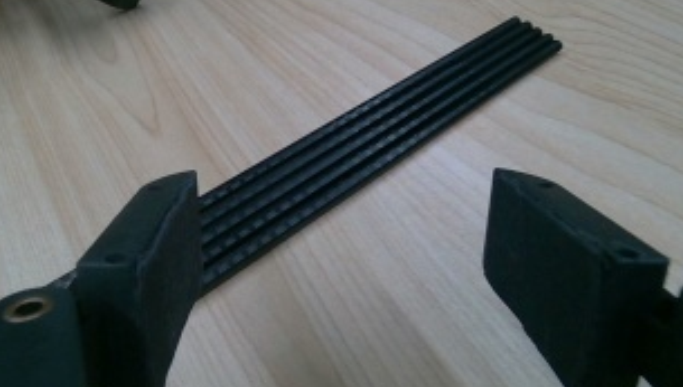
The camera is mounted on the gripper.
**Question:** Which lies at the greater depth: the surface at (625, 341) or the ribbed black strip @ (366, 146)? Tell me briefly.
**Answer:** Farther: the ribbed black strip @ (366, 146)

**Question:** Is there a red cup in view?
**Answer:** No, there is no red cup in view.

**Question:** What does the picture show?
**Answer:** A long, black, ridged object lies diagonally on a light wood-grain surface, with two dark gripper fingers in the foreground.

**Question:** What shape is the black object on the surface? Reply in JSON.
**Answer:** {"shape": "long, narrow strip with lengthwise ridges"}

